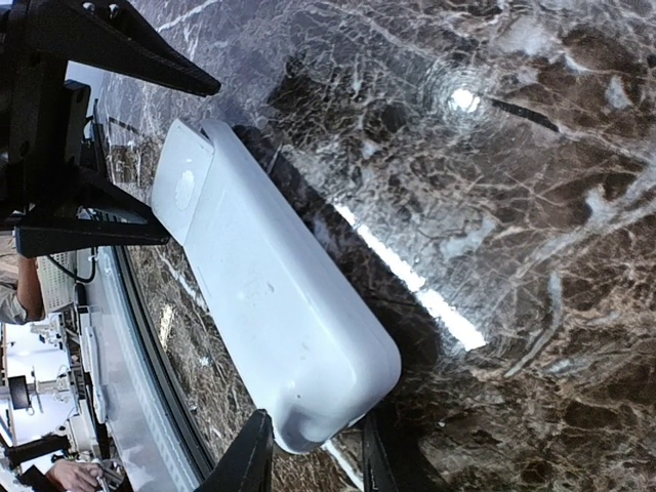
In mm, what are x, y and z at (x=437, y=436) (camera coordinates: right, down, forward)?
(31, 50, 80)

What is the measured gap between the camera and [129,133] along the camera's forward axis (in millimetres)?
304

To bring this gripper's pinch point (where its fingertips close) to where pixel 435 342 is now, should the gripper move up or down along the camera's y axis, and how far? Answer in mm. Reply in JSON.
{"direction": "up", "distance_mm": 28}

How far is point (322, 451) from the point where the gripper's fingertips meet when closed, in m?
0.03

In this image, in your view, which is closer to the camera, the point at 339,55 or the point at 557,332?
the point at 557,332

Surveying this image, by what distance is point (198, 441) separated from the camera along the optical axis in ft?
0.67

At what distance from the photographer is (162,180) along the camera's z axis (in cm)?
14.7

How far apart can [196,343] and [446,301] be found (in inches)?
6.03

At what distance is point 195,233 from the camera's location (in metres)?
0.14

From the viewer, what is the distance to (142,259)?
261mm

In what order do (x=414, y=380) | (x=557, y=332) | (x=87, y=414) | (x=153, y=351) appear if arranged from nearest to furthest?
(x=557, y=332)
(x=414, y=380)
(x=153, y=351)
(x=87, y=414)

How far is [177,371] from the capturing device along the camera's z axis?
8.48 inches

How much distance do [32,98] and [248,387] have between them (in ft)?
0.47

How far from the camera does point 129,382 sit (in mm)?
337

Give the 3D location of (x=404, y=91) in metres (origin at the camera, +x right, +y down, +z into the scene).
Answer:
(0.023, -0.041, 0.085)

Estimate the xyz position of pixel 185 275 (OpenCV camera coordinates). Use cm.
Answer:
(-7.7, 1.6, 19.3)

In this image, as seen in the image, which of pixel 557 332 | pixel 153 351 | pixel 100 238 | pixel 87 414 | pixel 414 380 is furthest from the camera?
pixel 87 414

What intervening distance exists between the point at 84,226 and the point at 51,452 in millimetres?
1014

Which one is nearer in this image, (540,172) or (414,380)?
(540,172)

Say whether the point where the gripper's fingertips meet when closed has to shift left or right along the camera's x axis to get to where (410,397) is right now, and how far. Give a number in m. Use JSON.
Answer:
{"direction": "right", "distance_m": 0.025}

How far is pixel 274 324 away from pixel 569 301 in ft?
0.24

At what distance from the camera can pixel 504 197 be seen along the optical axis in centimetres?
6.8

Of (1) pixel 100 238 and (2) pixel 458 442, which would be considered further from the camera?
(1) pixel 100 238

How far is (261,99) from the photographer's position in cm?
13.2

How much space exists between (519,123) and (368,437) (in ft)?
0.29

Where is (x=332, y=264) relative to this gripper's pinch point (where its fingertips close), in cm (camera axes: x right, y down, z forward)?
(0.4, -4.7, 0.3)
